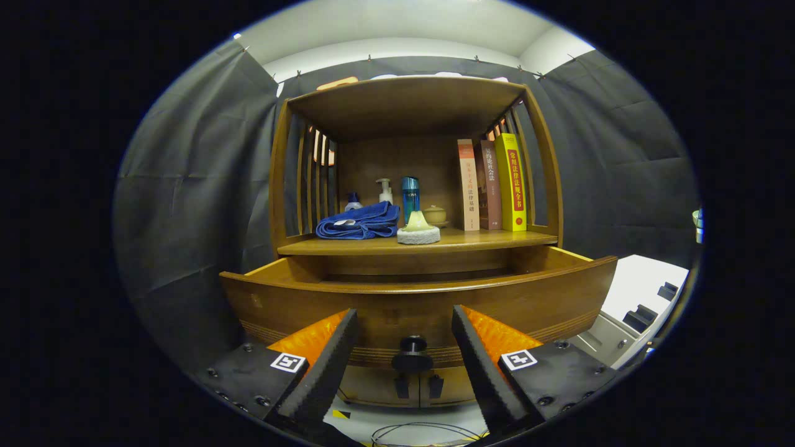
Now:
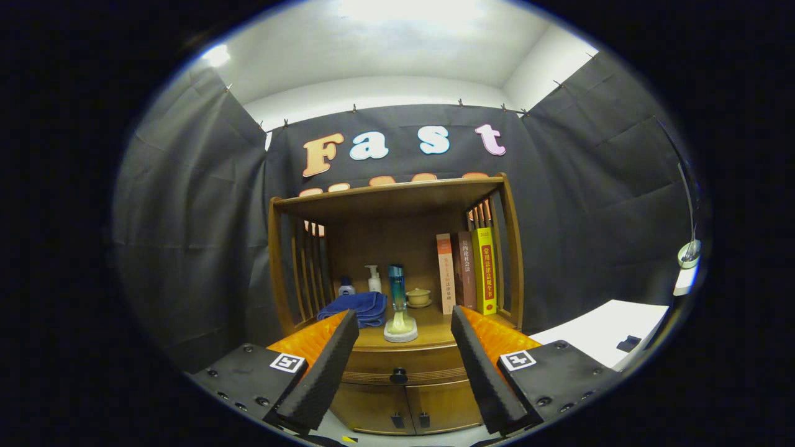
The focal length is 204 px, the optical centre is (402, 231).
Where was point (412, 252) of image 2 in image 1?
[428, 169]
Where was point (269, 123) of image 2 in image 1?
[282, 75]
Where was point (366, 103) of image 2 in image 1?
[382, 54]
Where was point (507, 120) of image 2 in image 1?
[524, 78]
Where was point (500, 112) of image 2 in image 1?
[516, 71]
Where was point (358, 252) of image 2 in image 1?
[369, 169]
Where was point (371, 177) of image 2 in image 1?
hidden
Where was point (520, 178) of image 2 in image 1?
hidden
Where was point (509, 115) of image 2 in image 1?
[525, 75]
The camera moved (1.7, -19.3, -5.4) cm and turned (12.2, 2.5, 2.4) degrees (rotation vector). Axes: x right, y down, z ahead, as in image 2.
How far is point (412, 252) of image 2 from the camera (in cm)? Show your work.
In image 1: (428, 169)
Lens distortion: too large to triangulate
Depth: about 77.9 cm
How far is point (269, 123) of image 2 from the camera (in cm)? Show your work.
In image 1: (282, 75)
Lens distortion: too large to triangulate
Depth: about 153.3 cm
